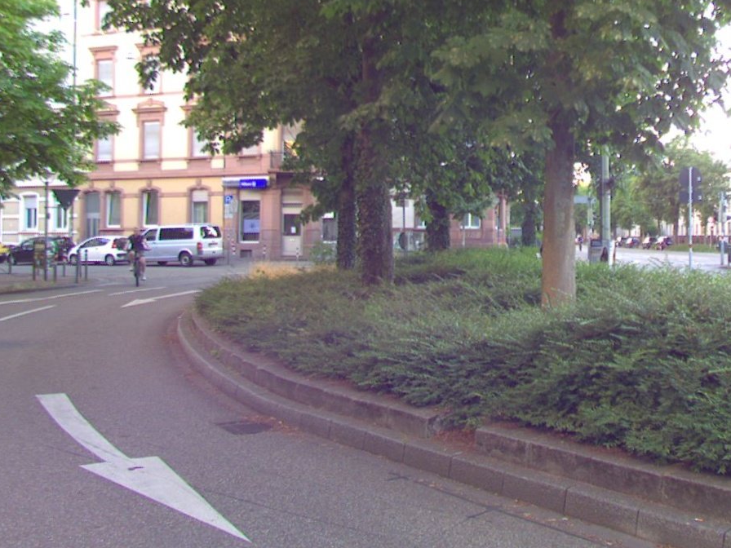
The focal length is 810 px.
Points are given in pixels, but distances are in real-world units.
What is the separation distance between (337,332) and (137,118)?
42.4m

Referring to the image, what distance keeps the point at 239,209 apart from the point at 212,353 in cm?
3515

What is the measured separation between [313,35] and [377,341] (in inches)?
167

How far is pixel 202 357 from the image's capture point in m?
10.5

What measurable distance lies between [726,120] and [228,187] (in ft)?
117

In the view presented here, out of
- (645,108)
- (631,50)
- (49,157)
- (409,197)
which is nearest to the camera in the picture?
(631,50)

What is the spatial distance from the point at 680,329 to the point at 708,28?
12.7 ft

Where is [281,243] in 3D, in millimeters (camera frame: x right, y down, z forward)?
(-4234, -1605, 43949)

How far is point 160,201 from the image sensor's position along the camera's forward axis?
47.4 meters

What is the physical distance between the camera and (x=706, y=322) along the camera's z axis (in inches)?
199

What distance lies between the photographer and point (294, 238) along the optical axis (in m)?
51.0

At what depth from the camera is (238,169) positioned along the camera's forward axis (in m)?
44.5

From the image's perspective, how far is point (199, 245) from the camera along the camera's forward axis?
132 feet

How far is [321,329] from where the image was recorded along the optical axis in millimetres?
9079

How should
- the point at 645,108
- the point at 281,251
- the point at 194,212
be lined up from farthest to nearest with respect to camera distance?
the point at 194,212 > the point at 281,251 > the point at 645,108

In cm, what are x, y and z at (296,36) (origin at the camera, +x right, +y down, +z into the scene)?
(-89, -303, 1077)

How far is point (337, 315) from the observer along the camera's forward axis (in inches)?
357

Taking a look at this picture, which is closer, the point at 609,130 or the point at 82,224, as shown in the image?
the point at 609,130

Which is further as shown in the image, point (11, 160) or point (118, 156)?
point (118, 156)

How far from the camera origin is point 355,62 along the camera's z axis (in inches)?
505

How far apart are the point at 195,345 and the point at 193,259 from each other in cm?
2928

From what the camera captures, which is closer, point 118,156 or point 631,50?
point 631,50

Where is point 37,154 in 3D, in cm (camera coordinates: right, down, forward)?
(-920, -338, 2509)
